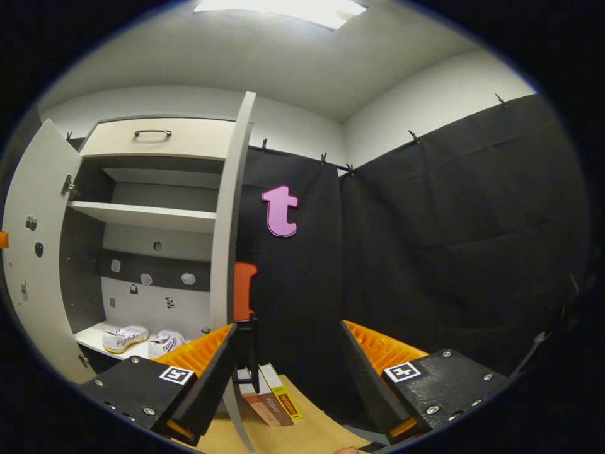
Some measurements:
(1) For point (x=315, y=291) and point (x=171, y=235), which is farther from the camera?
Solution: Between point (x=315, y=291) and point (x=171, y=235), the greater distance from the camera belongs to point (x=315, y=291).
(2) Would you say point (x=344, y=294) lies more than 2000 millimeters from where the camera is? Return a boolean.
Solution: false
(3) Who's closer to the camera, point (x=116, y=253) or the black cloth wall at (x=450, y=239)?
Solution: Point (x=116, y=253) and the black cloth wall at (x=450, y=239) differ in depth, and the closer of them is point (x=116, y=253).
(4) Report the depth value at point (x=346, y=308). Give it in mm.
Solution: From where the picture was taken, point (x=346, y=308) is about 881 millimeters away.
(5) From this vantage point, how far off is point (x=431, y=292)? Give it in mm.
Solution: The picture puts point (x=431, y=292) at a depth of 593 millimeters.
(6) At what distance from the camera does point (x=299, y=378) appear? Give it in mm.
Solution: Looking through the camera, point (x=299, y=378) is about 702 millimeters away.
